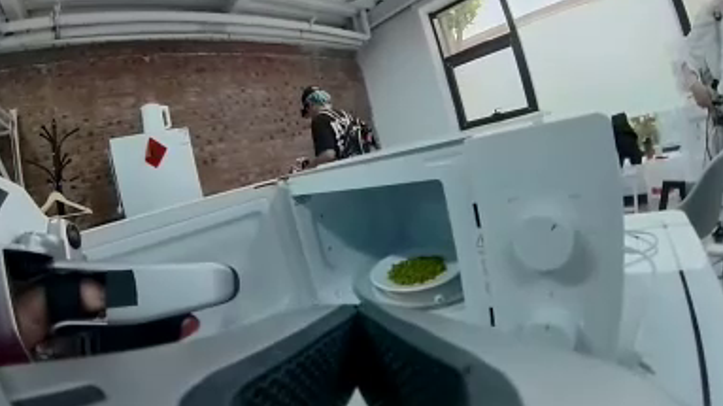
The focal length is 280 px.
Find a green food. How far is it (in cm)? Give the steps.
Location: (408, 272)
Opposite edges: (388, 275), (444, 266)
Size in the image = sqrt((444 - 388)^2 + (275 - 266)^2) = 57 px
True size: about 8.5 cm
Distance from the camera = focal length * true size / size in the image = 280 * 8.5 / 57 = 41.8 cm
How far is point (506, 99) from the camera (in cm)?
264.9
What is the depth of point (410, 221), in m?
0.597
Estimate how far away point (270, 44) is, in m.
2.860
